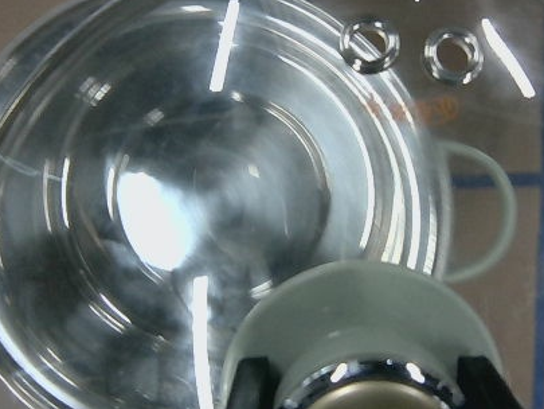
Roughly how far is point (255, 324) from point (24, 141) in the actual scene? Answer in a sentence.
The actual distance between point (255, 324) and point (24, 141) is close to 3.5 inches.

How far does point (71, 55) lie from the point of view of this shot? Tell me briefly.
The picture puts point (71, 55) at a depth of 7.1 inches.

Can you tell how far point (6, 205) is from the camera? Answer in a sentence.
The estimated depth of point (6, 205) from the camera is 7.6 inches.

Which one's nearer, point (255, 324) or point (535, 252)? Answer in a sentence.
Looking at point (255, 324) and point (535, 252), what sits nearer the lens is point (255, 324).

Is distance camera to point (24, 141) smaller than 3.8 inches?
Nope.

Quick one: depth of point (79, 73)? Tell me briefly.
From the lens, point (79, 73) is about 7.4 inches away.

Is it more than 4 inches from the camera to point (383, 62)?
Yep.

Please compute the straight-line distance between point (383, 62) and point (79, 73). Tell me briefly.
Straight-line distance, point (383, 62) to point (79, 73): 4.0 inches.

